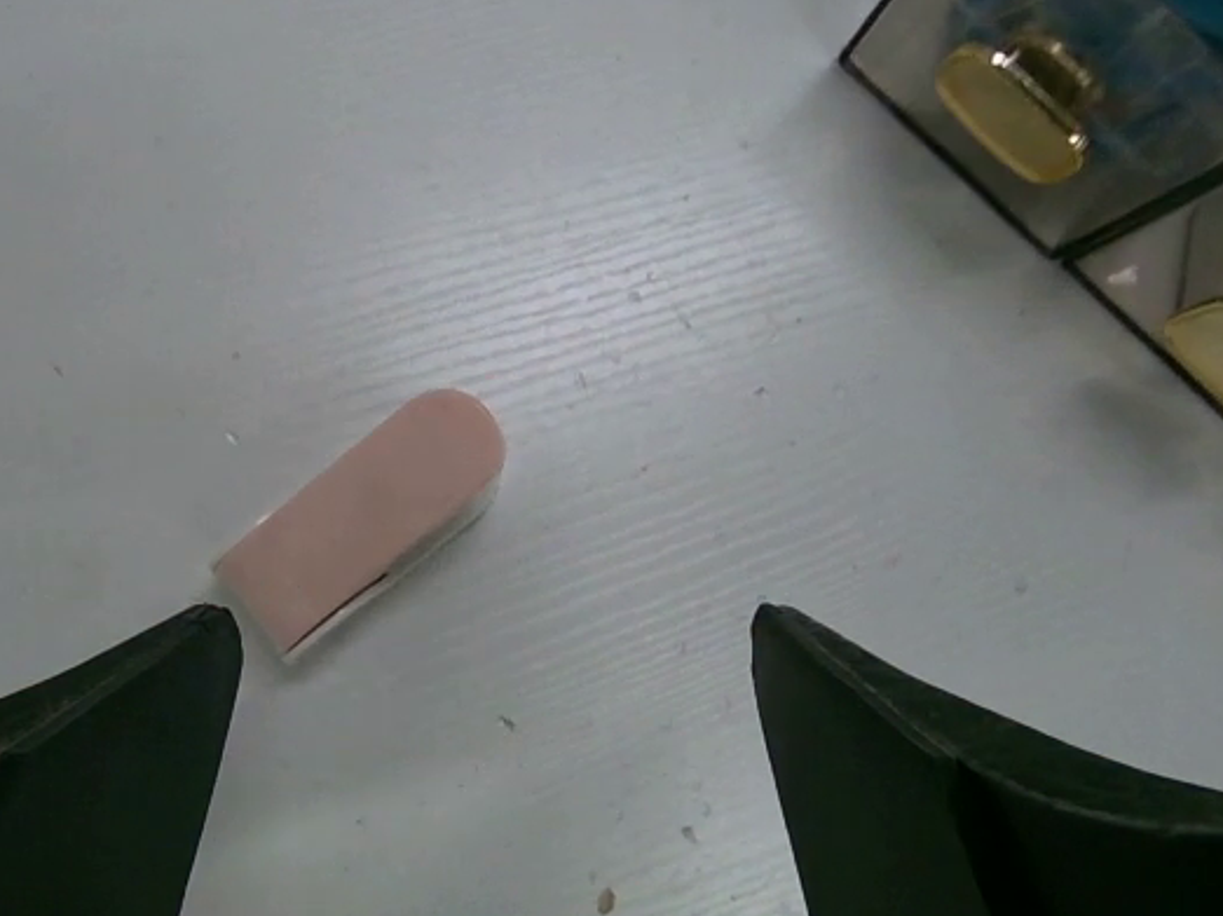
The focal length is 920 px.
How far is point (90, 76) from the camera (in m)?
0.21
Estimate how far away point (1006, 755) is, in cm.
8.4
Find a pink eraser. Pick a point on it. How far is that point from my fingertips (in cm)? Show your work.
Where the fingertips would meet: pixel (493, 623), depth ≈ 14.9 cm
Pink eraser: pixel (406, 488), depth ≈ 17.5 cm
Ahead = object depth − fingertip depth = 17.5 − 14.9 = 2.6 cm
Right of the fingertips ≈ -1.8 cm
Down from the fingertips ≈ -2.3 cm
Straight-line distance = √(ahead² + right² + down²) = √(2.6² + (-1.8)² + (-2.3)²) = 3.9 cm
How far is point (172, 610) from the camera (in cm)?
20.3
